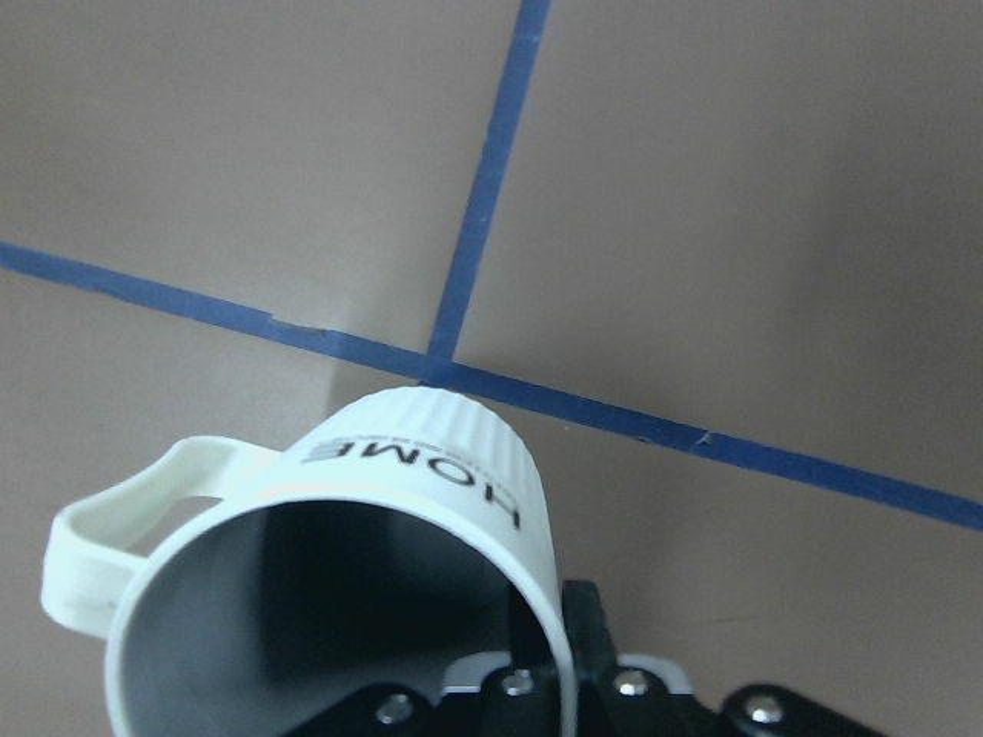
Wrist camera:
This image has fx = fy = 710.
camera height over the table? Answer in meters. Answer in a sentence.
It's 0.256 m up.
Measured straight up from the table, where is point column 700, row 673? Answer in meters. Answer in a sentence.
It's 0.000 m up.
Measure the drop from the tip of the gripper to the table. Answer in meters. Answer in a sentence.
The tips are 0.102 m up.
